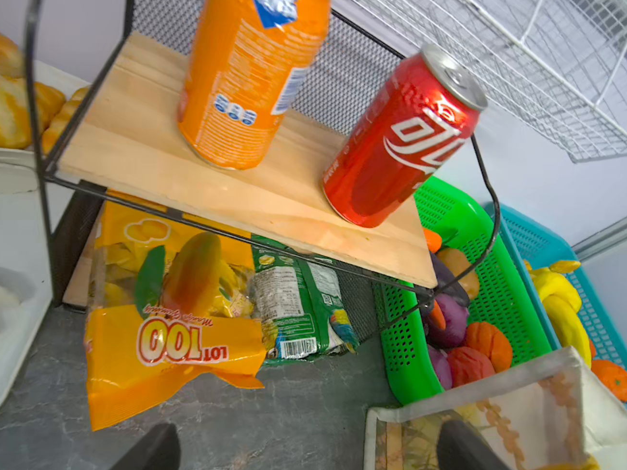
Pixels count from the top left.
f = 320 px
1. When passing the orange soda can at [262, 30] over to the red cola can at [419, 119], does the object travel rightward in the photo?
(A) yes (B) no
A
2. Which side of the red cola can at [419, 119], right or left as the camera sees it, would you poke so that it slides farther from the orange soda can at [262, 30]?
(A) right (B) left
B
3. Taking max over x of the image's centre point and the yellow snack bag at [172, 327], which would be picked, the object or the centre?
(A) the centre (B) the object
A
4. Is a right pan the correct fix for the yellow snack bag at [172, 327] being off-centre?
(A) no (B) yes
A
